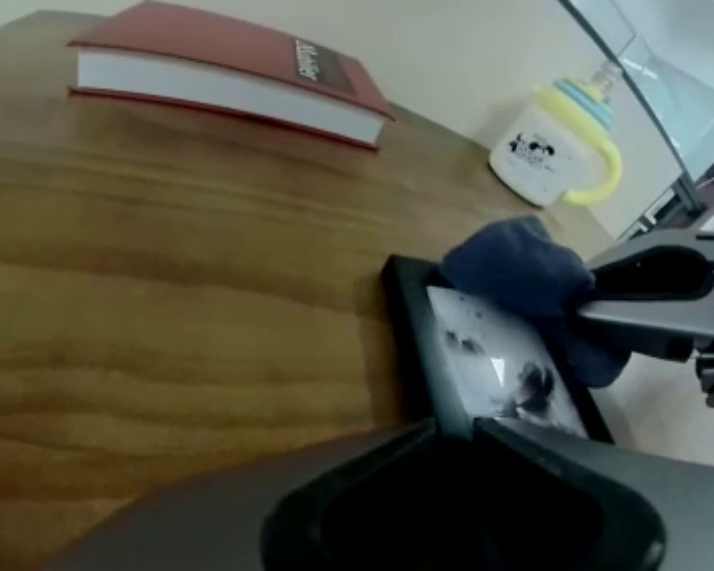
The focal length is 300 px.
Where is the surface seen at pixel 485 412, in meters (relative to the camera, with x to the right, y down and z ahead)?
(0.053, 0.057, 0.119)

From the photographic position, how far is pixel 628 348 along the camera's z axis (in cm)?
12.7

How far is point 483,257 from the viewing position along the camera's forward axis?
150 millimetres

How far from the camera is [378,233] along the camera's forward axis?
19.0cm

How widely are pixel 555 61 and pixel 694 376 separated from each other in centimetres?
53.9

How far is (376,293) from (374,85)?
0.240m

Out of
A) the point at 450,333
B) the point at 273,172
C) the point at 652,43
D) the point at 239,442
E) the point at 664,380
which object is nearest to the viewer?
the point at 239,442

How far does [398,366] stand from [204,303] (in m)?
0.084

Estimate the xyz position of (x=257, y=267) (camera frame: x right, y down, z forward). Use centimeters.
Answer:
(-4.5, -0.8, 14.1)

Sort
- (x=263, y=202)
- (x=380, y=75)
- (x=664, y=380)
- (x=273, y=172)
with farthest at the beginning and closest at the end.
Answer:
(x=380, y=75) → (x=664, y=380) → (x=273, y=172) → (x=263, y=202)

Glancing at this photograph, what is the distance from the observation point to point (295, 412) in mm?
107

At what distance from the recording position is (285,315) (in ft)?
0.430

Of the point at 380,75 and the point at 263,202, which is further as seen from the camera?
the point at 380,75

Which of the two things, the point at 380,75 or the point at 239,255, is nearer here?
the point at 239,255

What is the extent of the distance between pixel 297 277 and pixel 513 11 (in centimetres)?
44.6

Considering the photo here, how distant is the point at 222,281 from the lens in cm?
13.0

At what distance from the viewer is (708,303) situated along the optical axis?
0.296 feet

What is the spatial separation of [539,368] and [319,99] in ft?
0.806

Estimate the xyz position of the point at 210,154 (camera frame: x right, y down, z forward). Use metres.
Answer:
(-0.092, -0.077, 0.178)

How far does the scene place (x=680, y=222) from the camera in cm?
79.2

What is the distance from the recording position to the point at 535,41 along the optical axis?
31.0 cm

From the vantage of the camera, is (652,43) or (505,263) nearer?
(505,263)
